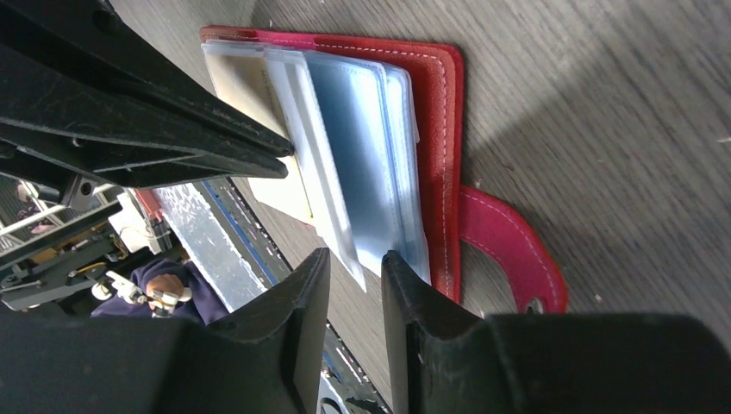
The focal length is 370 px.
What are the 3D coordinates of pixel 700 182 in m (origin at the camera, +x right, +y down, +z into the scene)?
(0.065, -0.006, 0.070)

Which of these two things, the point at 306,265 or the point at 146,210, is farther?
the point at 146,210

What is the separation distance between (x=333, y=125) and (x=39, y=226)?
4186 mm

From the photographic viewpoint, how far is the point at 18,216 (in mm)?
3175

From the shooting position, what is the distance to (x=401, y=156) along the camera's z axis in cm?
11.2

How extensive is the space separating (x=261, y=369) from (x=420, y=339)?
0.025 m

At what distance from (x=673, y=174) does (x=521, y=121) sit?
0.032 m

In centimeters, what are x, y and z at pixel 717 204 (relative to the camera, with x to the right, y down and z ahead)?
(6.8, -0.1, 7.0)

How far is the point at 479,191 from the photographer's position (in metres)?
0.110

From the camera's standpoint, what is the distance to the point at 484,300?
137 mm

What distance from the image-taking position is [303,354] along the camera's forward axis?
0.082 m

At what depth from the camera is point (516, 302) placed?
115mm

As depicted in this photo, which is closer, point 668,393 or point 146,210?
point 668,393

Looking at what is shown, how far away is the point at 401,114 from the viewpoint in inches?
4.09

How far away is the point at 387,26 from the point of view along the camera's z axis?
4.19 inches

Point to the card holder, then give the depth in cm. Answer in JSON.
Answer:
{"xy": [441, 147], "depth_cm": 10.7}

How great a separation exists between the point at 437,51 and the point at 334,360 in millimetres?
313

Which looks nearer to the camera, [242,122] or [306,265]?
[306,265]
